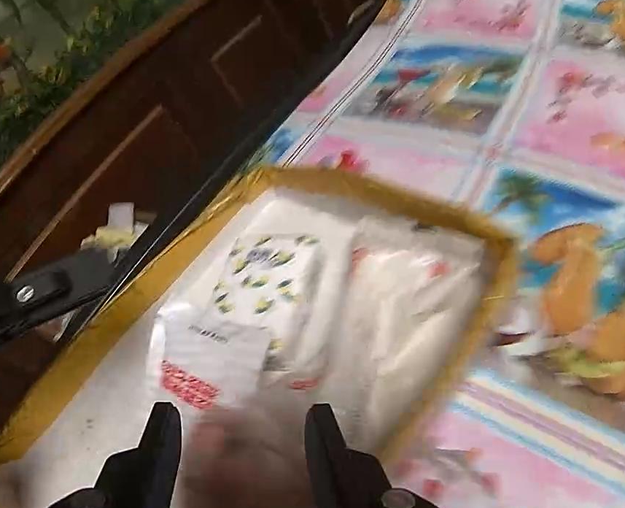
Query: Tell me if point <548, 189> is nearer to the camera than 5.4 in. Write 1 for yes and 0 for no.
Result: 0
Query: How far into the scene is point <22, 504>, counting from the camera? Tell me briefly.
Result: It's roughly 8.1 in from the lens.
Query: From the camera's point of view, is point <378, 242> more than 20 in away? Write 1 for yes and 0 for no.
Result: 0
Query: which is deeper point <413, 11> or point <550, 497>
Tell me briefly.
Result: It would be point <413, 11>.
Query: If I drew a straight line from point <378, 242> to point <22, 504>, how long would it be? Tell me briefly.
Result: Estimated: 10.5 in.
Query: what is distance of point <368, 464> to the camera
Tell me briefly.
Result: Depth: 3.6 in.
